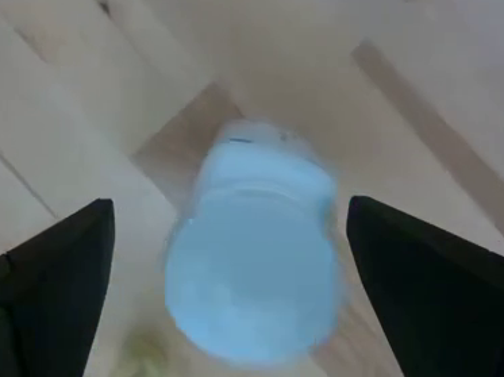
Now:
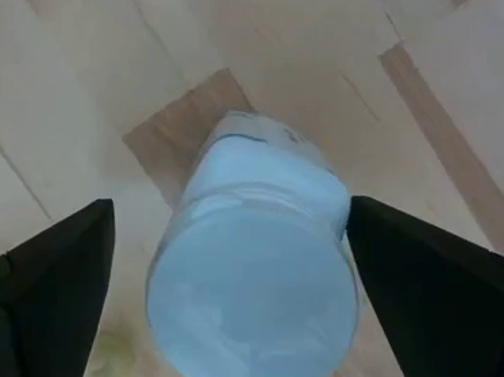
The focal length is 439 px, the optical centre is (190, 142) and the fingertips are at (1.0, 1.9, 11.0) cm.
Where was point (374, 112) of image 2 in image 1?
[357, 106]
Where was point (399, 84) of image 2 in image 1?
[374, 77]
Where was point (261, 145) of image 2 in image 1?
[252, 146]
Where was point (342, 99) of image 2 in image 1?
[325, 97]
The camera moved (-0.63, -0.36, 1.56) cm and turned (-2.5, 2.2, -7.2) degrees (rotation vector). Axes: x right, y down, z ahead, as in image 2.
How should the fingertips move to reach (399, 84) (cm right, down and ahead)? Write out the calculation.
In image 1: (374, 77)
Lens distortion: small
Without the rotation = (374, 77) rotated by (2.5, -2.2, 7.2) degrees = (363, 81)
Parallax in x = 363 - 399 = -36 px
Pixels from centre = 363 - 190 = 173 px
Depth = (focal length * move right - pixels from centre * move ahead) / parallax = (439 * (-0.63) - 173 * 1.56) / (-36) = (-276.57 - 269.88) / (-36) = -546.45 / (-36) = 15.2 cm
Right of the camera = (x - centre x) * depth / focal length = (399 - 190) * 15.2 / 439 = 7.2 cm
Down from the camera = (y - centre y) * depth / focal length = (84 - 142) * 15.2 / 439 = -2.0 cm
Offset = (right, down, depth) - fingertips = (7.2, -2.0, 15.2) - (1.0, 1.9, 11.0) = (6.2, -3.9, 4.2) cm
Would closing now pinch that exact spot? no
